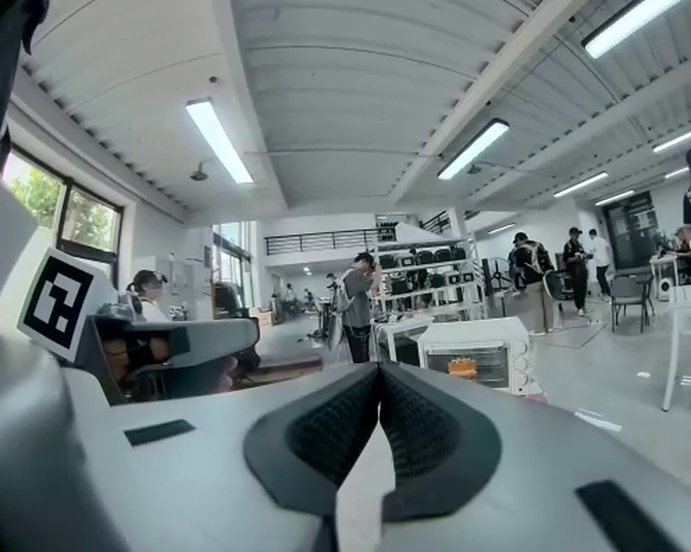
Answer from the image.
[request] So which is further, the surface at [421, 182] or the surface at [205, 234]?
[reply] the surface at [205, 234]
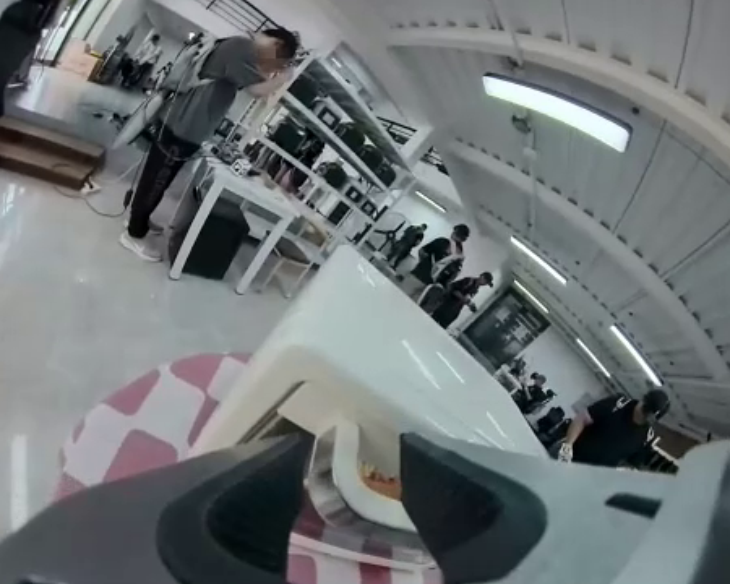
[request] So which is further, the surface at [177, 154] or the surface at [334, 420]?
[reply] the surface at [177, 154]
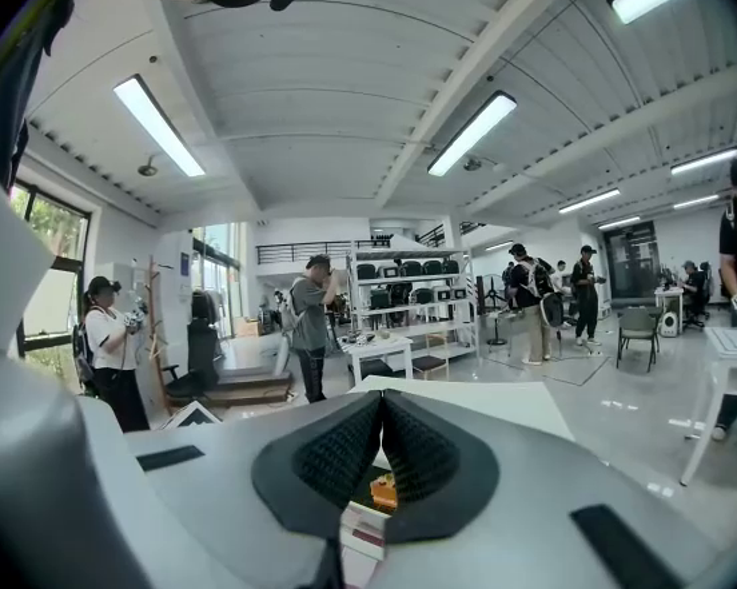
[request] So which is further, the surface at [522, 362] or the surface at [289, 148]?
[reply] the surface at [522, 362]
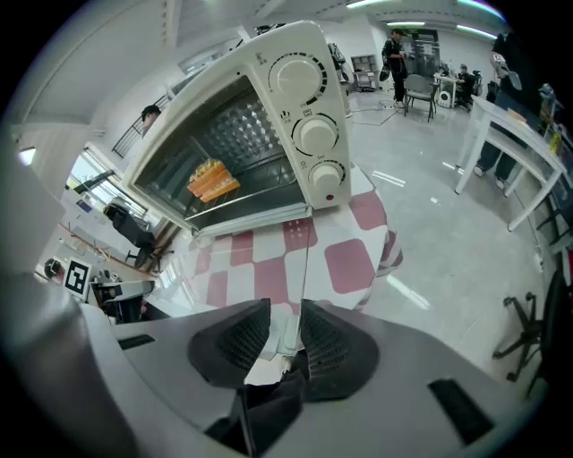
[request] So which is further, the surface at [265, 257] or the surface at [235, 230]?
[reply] the surface at [235, 230]
